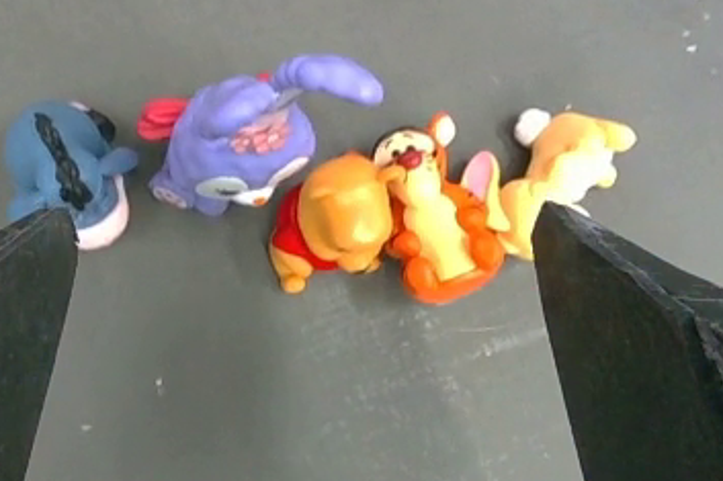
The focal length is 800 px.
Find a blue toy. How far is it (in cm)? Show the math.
Location: (64, 162)
Edge pixels: (5, 163), (124, 183)
Span in pixels = sqrt((124 - 5)^2 + (183 - 163)^2) = 121 px
True span: about 2.9 cm
Depth = focal length * true span / span in pixels = 800 * 2.9 / 121 = 19.2 cm
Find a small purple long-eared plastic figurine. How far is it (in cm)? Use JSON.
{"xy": [240, 138], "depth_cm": 17.4}
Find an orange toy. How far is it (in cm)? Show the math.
Location: (451, 254)
Edge pixels: (399, 131), (464, 295)
Span in pixels = sqrt((464 - 399)^2 + (295 - 131)^2) = 176 px
True span: about 4.9 cm
Depth = focal length * true span / span in pixels = 800 * 4.9 / 176 = 22.3 cm
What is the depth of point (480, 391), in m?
0.228
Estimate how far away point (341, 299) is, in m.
0.228
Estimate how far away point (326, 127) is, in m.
0.242
